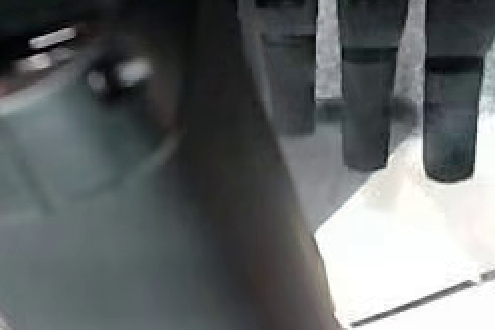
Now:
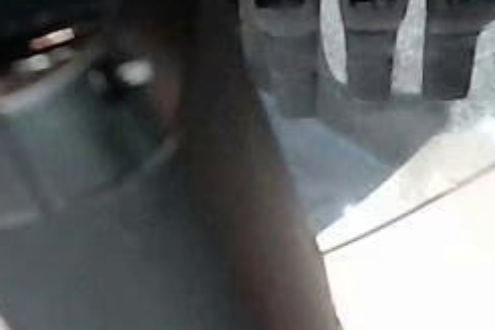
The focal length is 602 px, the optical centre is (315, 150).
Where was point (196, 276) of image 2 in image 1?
on the gripper
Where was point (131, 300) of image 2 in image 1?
on the gripper
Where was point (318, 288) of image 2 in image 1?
on the gripper
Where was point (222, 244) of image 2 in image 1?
on the gripper
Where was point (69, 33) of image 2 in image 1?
on the gripper
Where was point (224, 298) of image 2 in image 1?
on the gripper
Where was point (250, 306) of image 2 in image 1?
on the gripper
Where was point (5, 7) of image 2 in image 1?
on the gripper
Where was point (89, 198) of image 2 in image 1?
on the gripper
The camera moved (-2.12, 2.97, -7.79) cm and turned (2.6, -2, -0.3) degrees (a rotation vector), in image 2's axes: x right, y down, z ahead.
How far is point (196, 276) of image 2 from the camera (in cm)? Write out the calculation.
Same point in image 1: it moves with the camera, so can't triangulate
Depth by eye: about 5.7 cm
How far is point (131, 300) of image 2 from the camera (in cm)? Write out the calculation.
Same point in image 1: it moves with the camera, so can't triangulate
Depth by eye: about 5.6 cm
